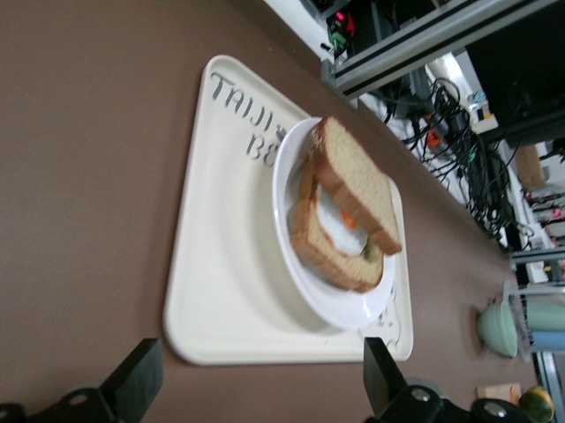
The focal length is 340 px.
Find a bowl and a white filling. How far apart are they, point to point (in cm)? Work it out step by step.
Bowl: pixel (495, 323), depth ≈ 75.5 cm
White filling: pixel (350, 240), depth ≈ 35.5 cm
Difference in the image plane ≈ 45.6 cm
Depth difference = 75.5 - 35.5 = 40.0 cm
Total distance = √(difference in the image plane² + depth difference²) = √(45.6² + 40.0²) = 60.7 cm
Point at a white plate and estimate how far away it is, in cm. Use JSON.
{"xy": [348, 310], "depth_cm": 35.8}
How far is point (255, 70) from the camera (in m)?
0.357
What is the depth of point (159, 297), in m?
0.225
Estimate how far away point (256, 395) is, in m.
0.267
